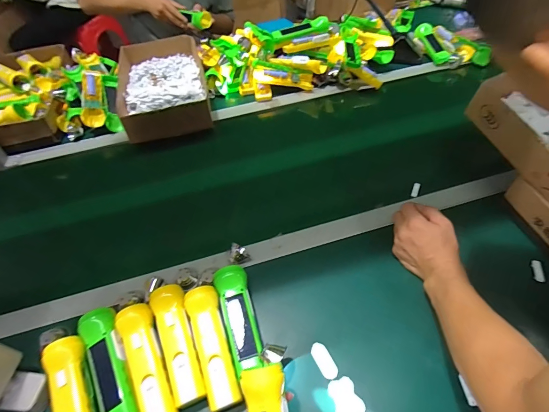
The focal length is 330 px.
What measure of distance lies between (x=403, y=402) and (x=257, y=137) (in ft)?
2.564

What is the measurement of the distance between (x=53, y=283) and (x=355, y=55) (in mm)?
948

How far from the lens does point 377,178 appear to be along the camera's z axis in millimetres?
918

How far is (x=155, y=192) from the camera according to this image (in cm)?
82.6

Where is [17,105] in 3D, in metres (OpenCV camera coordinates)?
(-0.645, -0.252, 0.828)

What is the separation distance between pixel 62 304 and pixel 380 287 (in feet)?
1.688

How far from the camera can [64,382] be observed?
0.428 meters

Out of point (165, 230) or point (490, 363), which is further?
point (165, 230)

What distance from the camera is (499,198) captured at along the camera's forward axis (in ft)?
1.994

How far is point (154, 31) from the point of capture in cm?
128.0

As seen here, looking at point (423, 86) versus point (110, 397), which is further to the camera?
point (423, 86)

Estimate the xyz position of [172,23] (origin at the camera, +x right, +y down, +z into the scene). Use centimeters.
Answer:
(-37.4, -67.5, 121.1)

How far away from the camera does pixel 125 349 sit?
0.460 meters

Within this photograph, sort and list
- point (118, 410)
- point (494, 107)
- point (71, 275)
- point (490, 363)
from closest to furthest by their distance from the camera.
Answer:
point (490, 363) < point (118, 410) < point (494, 107) < point (71, 275)

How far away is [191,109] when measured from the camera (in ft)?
2.614

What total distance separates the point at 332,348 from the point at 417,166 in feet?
2.166

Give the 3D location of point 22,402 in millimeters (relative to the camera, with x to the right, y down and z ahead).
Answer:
(-329, 257, 431)

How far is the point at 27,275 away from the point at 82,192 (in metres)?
0.317

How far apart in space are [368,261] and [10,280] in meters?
0.723

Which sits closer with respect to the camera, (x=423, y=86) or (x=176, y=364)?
(x=176, y=364)

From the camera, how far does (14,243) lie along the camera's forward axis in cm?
64.0

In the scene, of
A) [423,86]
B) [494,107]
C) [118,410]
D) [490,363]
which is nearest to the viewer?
[490,363]

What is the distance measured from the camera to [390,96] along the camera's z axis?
1.009 metres
